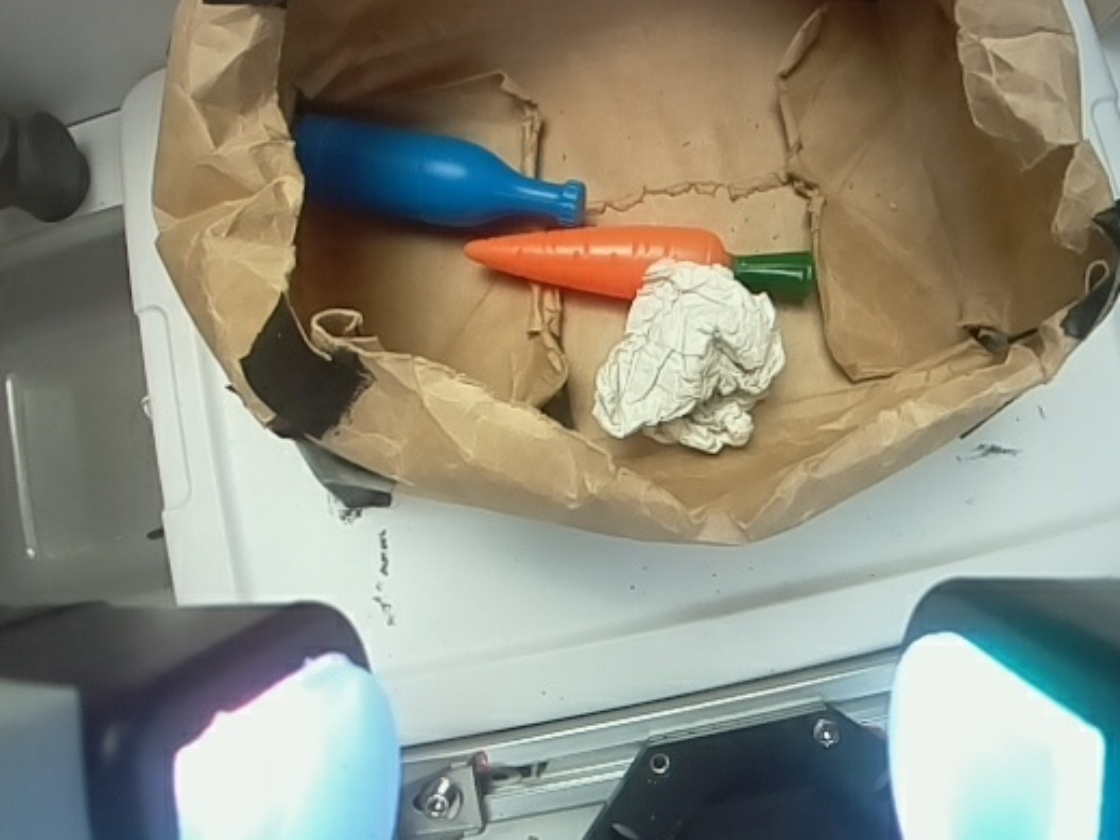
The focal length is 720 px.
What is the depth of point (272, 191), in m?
0.184
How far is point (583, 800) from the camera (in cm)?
26.3
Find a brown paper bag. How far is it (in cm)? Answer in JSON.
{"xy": [674, 39], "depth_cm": 28.8}
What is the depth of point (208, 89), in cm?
17.9
